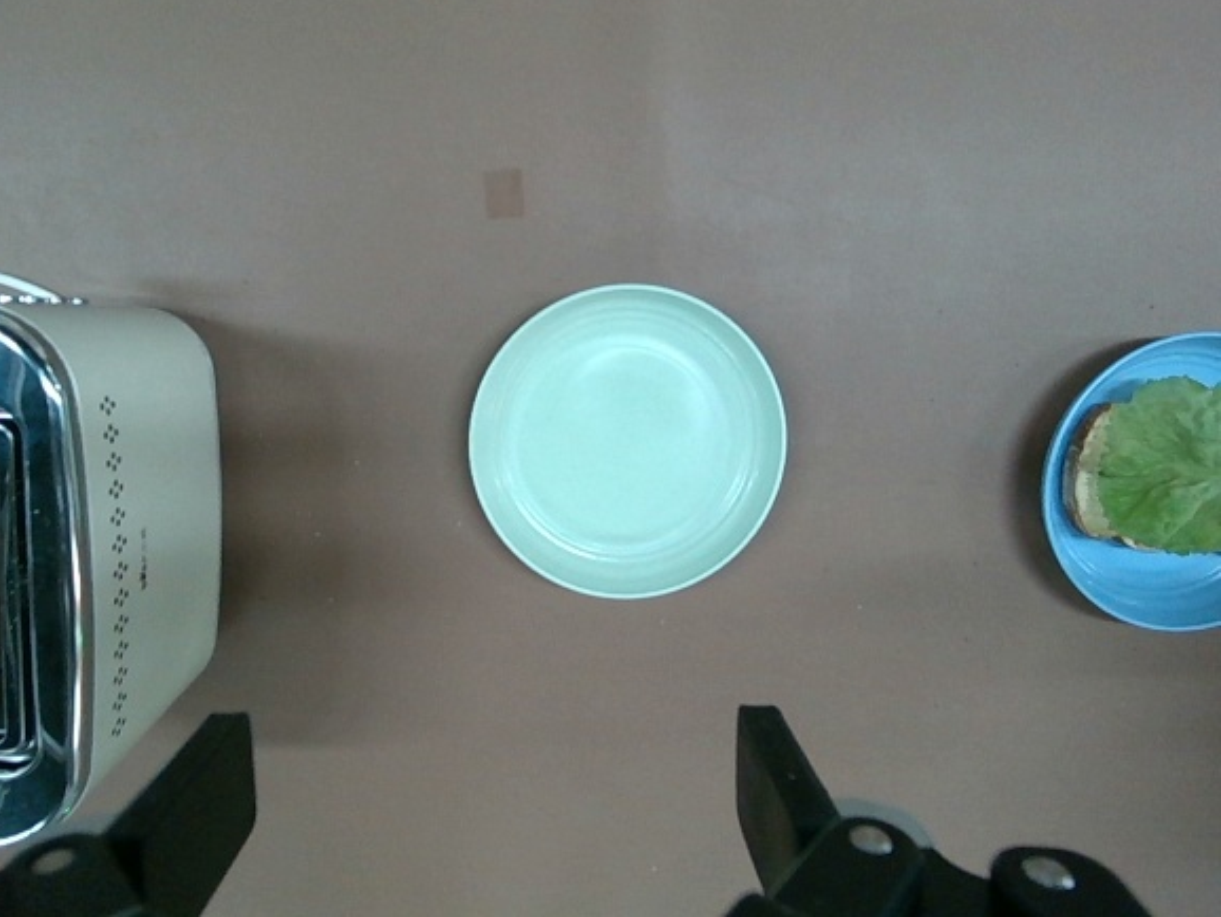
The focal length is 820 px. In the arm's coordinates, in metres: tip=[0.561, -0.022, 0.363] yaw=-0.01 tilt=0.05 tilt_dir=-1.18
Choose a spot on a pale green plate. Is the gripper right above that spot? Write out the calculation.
Pale green plate: pixel (628, 442)
Spot straight below the gripper: (524, 439)
Offset right in the picture ≈ 0.067 m
Offset up in the picture ≈ -0.003 m
Picture right, in the arm's axes = (cos(yaw), sin(yaw)) = (cos(-0.01), sin(-0.01)) = (1.000, -0.010)
Picture up, in the arm's axes = (-sin(yaw), cos(yaw)) = (0.010, 1.000)
Move = offset right · picture right + offset up · picture up = 0.067 · (1.000, -0.010) + (-0.003) · (0.010, 1.000) = (0.067, -0.004) m
New position = tip + move = (0.561, -0.022) + (0.067, -0.004) = (0.628, -0.026) m
Distance to move = √(0.067² + (-0.004)²) = 0.067 m
Lined up (within 0.02 m)? 0.067 ≥ 0.02, so no
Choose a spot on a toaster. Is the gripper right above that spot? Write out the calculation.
Toaster: pixel (125, 539)
Spot straight below the gripper: (524, 439)
Offset right in the picture ≈ -0.191 m
Offset up in the picture ≈ -0.024 m
Picture right, in the arm's axes = (cos(yaw), sin(yaw)) = (cos(-0.01), sin(-0.01)) = (1.000, -0.010)
Picture up, in the arm's axes = (-sin(yaw), cos(yaw)) = (0.010, 1.000)
Move = offset right · picture right + offset up · picture up = -0.191 · (1.000, -0.010) + (-0.024) · (0.010, 1.000) = (-0.191, -0.022) m
New position = tip + move = (0.561, -0.022) + (-0.191, -0.022) = (0.370, -0.044) m
Distance to move = √((-0.191)² + (-0.022)²) = 0.192 m
Lined up (within 0.02 m)? 0.192 ≥ 0.02, so no
